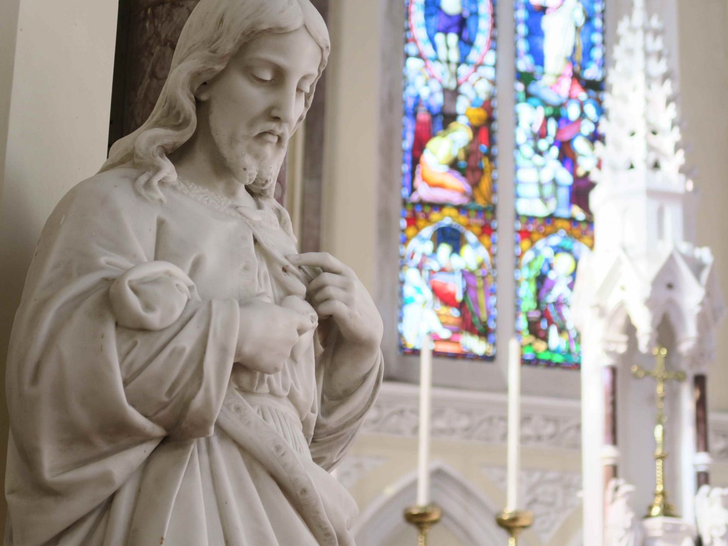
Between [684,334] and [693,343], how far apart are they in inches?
3.9

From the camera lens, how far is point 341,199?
828cm

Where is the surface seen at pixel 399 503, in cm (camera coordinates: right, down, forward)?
(20, 133, 766)

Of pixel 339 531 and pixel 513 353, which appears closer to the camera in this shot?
pixel 339 531

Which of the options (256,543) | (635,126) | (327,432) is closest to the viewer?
(256,543)

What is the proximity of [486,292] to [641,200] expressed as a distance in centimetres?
239

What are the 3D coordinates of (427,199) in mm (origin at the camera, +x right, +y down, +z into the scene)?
(417, -485, 8738)

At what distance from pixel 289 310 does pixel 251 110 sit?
34 centimetres

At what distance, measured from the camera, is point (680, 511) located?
5906 millimetres

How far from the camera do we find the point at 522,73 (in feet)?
30.3

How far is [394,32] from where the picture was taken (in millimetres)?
8954

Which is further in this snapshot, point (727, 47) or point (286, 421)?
point (727, 47)

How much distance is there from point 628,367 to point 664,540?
2.99 ft

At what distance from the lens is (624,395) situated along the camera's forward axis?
20.0ft

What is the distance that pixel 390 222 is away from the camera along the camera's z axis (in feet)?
27.7

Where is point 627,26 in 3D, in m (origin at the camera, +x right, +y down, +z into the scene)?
(1.45, -1.36, 7.32)

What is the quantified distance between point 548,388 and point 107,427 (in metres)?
6.71

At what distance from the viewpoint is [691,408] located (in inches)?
238

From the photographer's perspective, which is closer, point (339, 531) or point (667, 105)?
point (339, 531)

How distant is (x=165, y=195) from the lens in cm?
213

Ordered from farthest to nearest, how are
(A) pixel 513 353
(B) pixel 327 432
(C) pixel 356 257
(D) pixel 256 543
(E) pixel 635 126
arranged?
1. (C) pixel 356 257
2. (E) pixel 635 126
3. (A) pixel 513 353
4. (B) pixel 327 432
5. (D) pixel 256 543

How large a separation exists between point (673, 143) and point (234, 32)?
4.80 meters

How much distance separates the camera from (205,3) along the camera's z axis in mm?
2210
